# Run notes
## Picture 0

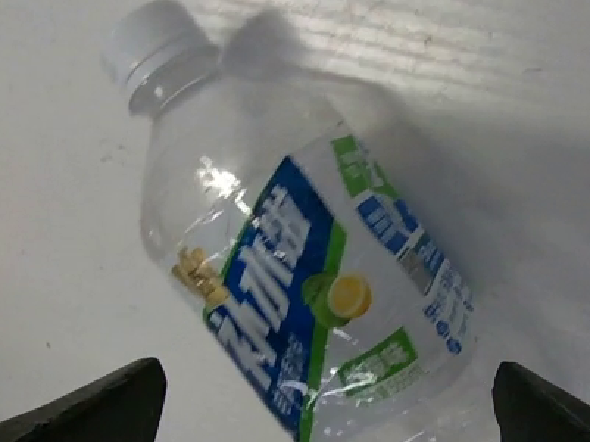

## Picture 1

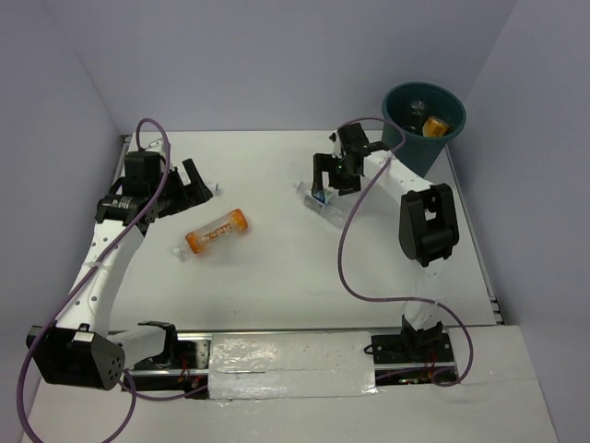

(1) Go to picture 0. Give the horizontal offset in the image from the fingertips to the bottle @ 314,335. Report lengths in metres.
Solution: 0.003m left
